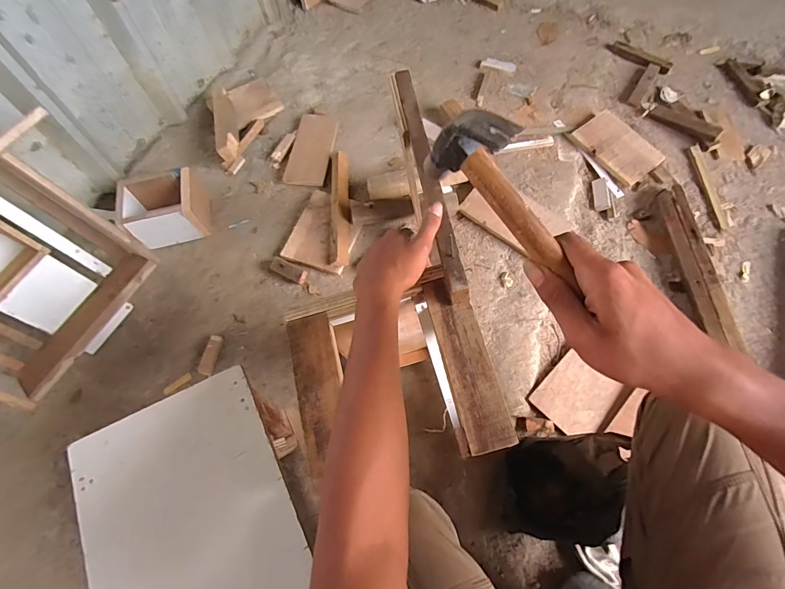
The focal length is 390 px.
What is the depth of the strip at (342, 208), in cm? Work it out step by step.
Edges: (342, 151), (340, 266)
Physical size ~ 27.3 cm
Apparent size = sqrt((342 - 340)**2 + (266 - 151)**2) = 115 px
Depth = focal length * physical size / apparent size = 390 * 27.3 / 115 = 92.6 cm
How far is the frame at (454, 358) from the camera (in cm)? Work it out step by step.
Edges: (297, 405), (488, 352)
Physical size ~ 22.4 cm
Apparent size = sqrt((488 - 297)**2 + (405 - 352)**2) = 198 px
Depth = focal length * physical size / apparent size = 390 * 22.4 / 198 = 44.1 cm
